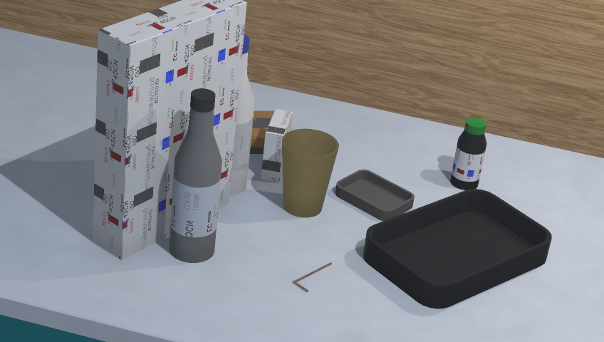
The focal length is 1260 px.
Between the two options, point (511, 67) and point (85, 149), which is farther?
point (511, 67)

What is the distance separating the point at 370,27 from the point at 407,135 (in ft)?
1.075

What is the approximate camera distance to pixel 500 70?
222.2 cm

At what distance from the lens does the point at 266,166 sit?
1815mm

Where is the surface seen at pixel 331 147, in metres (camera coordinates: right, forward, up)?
(0.041, 1.746, 0.032)

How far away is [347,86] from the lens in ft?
7.596

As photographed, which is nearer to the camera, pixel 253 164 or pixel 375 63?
pixel 253 164

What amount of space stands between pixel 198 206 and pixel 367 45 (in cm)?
76.8

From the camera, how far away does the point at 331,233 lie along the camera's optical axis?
172.8cm

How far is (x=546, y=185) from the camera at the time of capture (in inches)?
74.84

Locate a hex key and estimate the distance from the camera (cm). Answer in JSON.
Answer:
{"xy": [308, 274], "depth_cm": 163.5}

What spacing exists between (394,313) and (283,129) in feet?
1.145

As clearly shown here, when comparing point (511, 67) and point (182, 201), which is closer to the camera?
point (182, 201)

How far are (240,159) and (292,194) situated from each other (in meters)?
0.090

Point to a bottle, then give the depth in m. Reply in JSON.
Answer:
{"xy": [196, 184], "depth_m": 1.573}

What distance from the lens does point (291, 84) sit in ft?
7.687

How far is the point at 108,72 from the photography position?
4.949ft

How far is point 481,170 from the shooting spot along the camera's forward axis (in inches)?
73.32

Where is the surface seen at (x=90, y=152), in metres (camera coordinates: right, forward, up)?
(-0.309, 1.844, 0.028)
